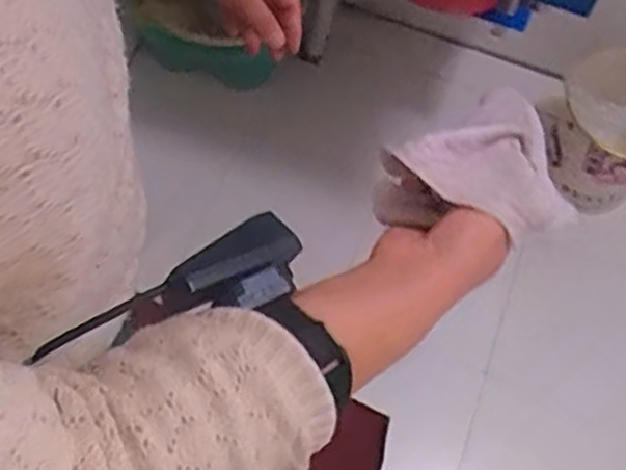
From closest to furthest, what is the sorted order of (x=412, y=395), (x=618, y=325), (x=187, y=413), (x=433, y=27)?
(x=187, y=413) → (x=412, y=395) → (x=618, y=325) → (x=433, y=27)

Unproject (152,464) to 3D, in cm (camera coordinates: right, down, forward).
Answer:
(-6.1, 8.7, 29.2)

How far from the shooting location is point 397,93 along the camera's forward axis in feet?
5.70

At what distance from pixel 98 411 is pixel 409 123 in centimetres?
151.3

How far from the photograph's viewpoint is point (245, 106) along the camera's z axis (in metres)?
1.73

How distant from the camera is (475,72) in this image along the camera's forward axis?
1615 millimetres

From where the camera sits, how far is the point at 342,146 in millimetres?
1694

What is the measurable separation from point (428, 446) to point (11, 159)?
1.17 meters

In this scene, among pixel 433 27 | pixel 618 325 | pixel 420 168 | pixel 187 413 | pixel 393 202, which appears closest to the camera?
pixel 187 413

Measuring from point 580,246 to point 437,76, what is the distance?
0.49m

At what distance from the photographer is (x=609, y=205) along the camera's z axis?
1.42m

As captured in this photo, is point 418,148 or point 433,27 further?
point 433,27

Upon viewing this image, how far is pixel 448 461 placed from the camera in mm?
1326

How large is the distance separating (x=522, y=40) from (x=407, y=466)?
82.4cm

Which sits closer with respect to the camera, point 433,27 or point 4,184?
point 4,184

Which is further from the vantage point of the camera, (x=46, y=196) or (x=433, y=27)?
(x=433, y=27)

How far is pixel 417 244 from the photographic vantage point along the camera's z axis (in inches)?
17.18

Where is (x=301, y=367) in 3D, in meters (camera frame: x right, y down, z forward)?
(-0.005, 0.059, 0.344)

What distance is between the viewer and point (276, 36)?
62.5cm

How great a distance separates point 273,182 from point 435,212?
1.22m

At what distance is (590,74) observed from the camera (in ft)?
4.68

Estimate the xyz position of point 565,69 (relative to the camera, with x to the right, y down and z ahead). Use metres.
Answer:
(0.467, -0.306, 1.415)

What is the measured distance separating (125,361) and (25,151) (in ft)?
0.39
